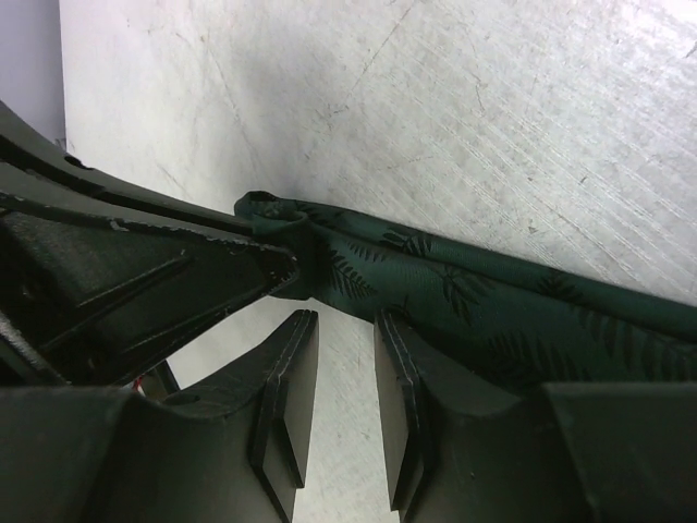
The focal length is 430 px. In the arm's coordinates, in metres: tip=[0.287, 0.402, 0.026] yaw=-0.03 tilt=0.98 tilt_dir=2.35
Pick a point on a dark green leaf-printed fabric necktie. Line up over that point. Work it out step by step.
Dark green leaf-printed fabric necktie: pixel (526, 324)
Going straight down, the gripper lands at: (359, 306)
Error right in the image ≈ 0.061 m
Error up in the image ≈ 0.012 m (as if seen from straight overhead; perspective puts the point's pixel below the landing spot)
Image right, in the arm's axes = (cos(yaw), sin(yaw)) = (cos(-0.03), sin(-0.03)) = (1.000, -0.030)
Image up, in the arm's axes = (-sin(yaw), cos(yaw)) = (0.030, 1.000)
Move = error right × image right + error up × image up = 0.061 × (1.000, -0.030) + 0.012 × (0.030, 1.000) = (0.061, 0.010) m
Goal = tip + move = (0.287, 0.402) + (0.061, 0.010) = (0.348, 0.412) m
Distance to move = √(0.061² + 0.010²) = 0.062 m
Lined up before the move (within 0.02 m)? 0.062 ≥ 0.02, so no
